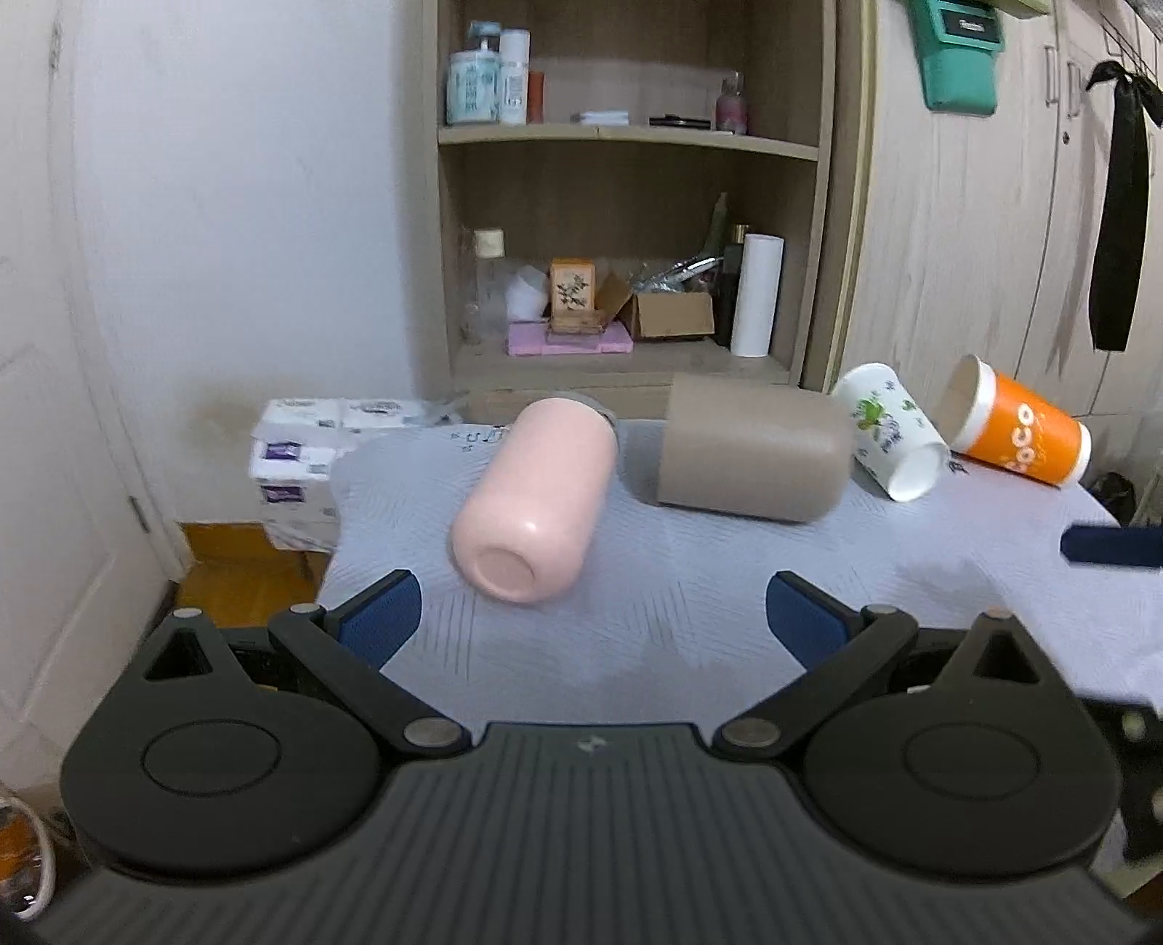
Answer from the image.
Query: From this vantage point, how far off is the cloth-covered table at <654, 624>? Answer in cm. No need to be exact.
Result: It's about 24 centimeters away.
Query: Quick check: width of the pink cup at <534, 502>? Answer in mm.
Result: Probably around 59 millimeters.
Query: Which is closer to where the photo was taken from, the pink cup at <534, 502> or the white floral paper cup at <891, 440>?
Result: The pink cup is nearer.
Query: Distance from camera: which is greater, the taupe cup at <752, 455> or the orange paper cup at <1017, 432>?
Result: The farther one is the orange paper cup.
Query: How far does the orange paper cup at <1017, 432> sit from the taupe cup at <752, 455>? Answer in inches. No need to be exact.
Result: It's about 10 inches.
